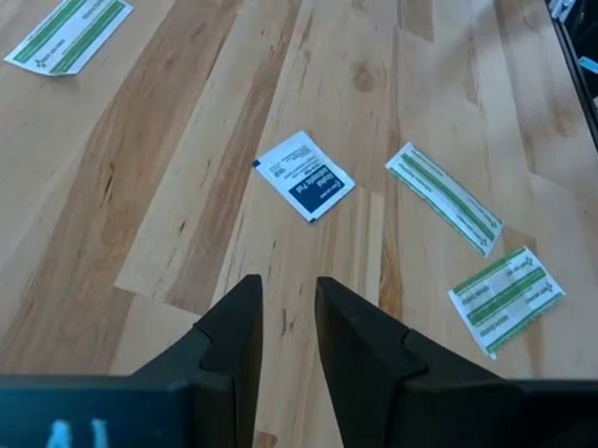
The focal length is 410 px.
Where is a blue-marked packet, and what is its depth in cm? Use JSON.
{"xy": [297, 168], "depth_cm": 24.8}
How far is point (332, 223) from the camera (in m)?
0.24
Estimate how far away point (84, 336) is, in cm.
16.5
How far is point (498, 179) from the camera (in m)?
0.31
